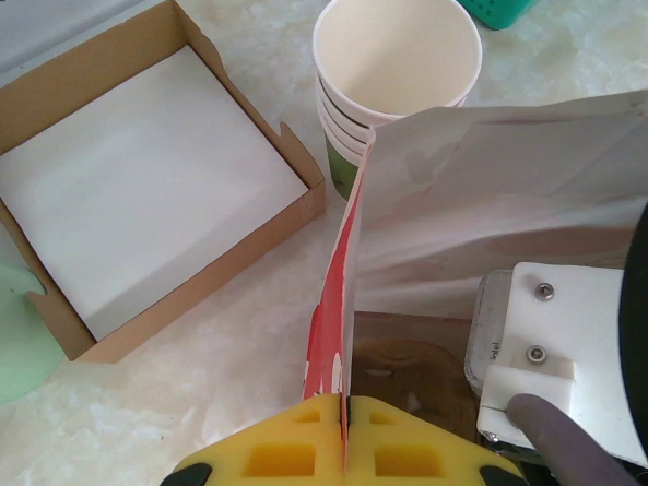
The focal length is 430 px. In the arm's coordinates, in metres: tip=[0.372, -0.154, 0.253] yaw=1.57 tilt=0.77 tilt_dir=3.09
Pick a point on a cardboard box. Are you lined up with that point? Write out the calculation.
Cardboard box: pixel (45, 95)
Where the gripper would land if it went straight down: (328, 406)
Error right in the image ≈ -0.232 m
Error up in the image ≈ 0.234 m
Image right, in the arm's axes = (cos(yaw), sin(yaw)) = (cos(1.57), sin(1.57)) = (0.001, 1.000)
Image up, in the arm's axes = (-sin(yaw), cos(yaw)) = (-1.000, 0.001)
Move = error right × image right + error up × image up = -0.232 × (0.001, 1.000) + 0.234 × (-1.000, 0.001) = (-0.234, -0.232) m
New position = tip + move = (0.372, -0.154) + (-0.234, -0.232) = (0.138, -0.386) m
Length of the move = √((-0.234)² + (-0.232)²) = 0.330 m
Lined up (within 0.02 m)? 0.330 ≥ 0.02, so no
